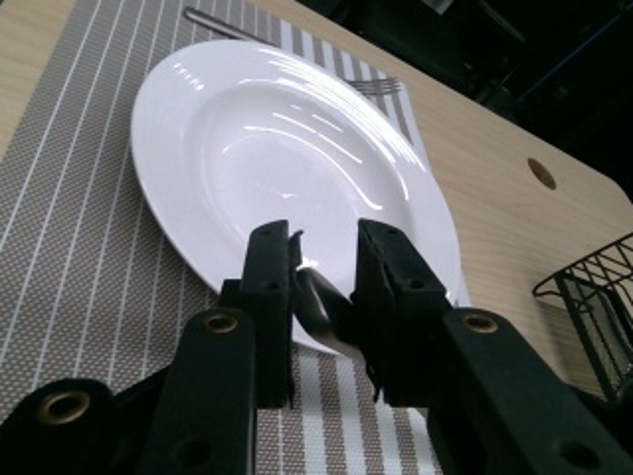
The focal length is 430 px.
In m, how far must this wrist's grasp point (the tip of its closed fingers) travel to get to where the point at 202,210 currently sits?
0.103

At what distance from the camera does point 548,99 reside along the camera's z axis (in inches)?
92.32

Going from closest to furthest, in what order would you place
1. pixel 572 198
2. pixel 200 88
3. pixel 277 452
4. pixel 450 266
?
pixel 277 452 < pixel 200 88 < pixel 450 266 < pixel 572 198

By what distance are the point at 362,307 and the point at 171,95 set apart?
0.571ft

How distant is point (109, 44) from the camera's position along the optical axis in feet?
0.848

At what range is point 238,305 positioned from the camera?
3.03 inches

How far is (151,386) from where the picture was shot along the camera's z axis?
0.066 metres

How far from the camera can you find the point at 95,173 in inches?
8.14

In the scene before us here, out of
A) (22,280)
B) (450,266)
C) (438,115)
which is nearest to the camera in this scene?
(22,280)

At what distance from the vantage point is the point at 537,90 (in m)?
2.420

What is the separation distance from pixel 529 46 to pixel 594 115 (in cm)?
75.9

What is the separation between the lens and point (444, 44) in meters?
1.289

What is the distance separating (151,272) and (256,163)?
0.342 feet

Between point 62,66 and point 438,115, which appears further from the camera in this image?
point 438,115

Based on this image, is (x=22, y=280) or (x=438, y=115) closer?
(x=22, y=280)

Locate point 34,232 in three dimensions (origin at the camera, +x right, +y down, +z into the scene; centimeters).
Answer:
(-12.1, -0.2, 17.5)

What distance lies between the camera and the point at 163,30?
294mm

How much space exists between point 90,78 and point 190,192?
4.15 inches

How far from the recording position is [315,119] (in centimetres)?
30.2

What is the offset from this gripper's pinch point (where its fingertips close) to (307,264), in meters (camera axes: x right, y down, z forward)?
(-0.008, 0.008, 0.135)

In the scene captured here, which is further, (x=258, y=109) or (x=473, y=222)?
(x=473, y=222)

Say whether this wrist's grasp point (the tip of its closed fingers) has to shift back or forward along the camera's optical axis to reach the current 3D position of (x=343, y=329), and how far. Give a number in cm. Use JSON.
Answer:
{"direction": "back", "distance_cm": 1.9}

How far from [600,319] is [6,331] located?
448 millimetres

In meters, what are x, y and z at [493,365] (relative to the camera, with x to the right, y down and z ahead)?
(0.025, 0.018, 0.063)

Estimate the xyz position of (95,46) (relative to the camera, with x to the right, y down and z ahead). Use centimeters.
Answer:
(-13.4, -11.6, 25.1)

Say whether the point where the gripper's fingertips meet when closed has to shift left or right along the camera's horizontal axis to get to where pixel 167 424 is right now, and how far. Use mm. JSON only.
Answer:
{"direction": "left", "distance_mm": 20}

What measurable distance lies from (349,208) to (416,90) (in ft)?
0.806
